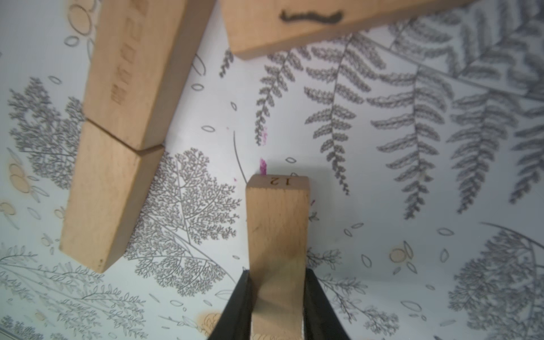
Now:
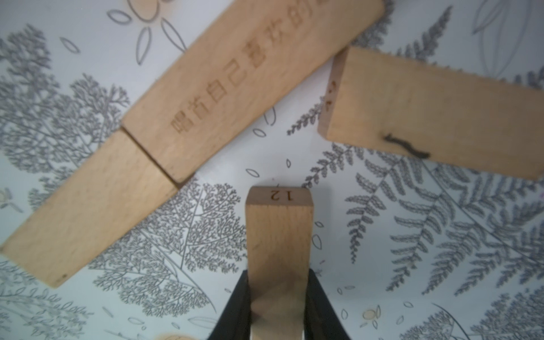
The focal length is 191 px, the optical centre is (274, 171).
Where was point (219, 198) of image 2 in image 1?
[192, 164]
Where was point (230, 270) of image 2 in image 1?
[229, 235]
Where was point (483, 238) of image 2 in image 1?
[515, 107]
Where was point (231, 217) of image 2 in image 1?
[208, 179]
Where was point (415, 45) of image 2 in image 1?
out of view
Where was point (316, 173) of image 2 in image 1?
[263, 105]
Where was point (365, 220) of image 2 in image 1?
[338, 139]
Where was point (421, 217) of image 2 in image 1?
[406, 110]
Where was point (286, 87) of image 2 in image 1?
[176, 20]
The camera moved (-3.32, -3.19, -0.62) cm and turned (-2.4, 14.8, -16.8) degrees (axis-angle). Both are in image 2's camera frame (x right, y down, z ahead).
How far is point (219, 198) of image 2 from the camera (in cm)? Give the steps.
Same point in image 1: (192, 164)
Lens distortion: small
Corrected for the turn = (192, 164) rotated by (2.4, -14.8, 16.8) degrees = (133, 119)
Parallax in x = 133 - 219 = -86 px
Pixels from centre = 133 - 274 = -141 px
Depth = (focal length · move right - pixels from centre · move ahead) / parallax = (191 · (-3.32) - (-141) · (-0.62)) / (-86) = (-634.12 - 87.42) / (-86) = -721.54 / (-86) = 8.4 cm
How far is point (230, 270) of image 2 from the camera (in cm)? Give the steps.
Same point in image 1: (229, 235)
Lens distortion: small, but non-square pixels can throw off triangulation
Estimated depth ≈ 9.7 cm
